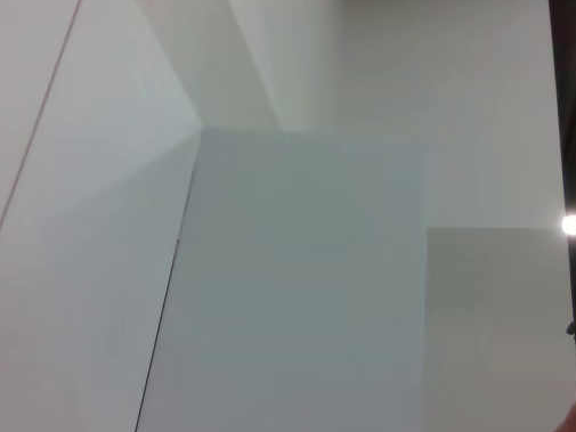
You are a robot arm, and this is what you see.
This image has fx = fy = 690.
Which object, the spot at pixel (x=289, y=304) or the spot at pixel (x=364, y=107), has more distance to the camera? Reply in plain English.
Between the spot at pixel (x=289, y=304) and the spot at pixel (x=364, y=107), the object deeper in the scene is the spot at pixel (x=364, y=107).
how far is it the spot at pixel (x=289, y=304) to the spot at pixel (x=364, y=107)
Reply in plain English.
Taking depth into account, the spot at pixel (x=289, y=304) and the spot at pixel (x=364, y=107) are 1.38 metres apart.
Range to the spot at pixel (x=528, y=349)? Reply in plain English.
In camera coordinates, the spot at pixel (x=528, y=349) has a depth of 1.82 metres.
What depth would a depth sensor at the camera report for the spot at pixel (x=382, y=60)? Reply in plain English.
In camera coordinates, the spot at pixel (x=382, y=60) has a depth of 2.36 metres.
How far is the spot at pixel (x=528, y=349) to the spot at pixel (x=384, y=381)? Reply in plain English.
As the crow flies, the spot at pixel (x=528, y=349) to the spot at pixel (x=384, y=381) is 1.01 metres.
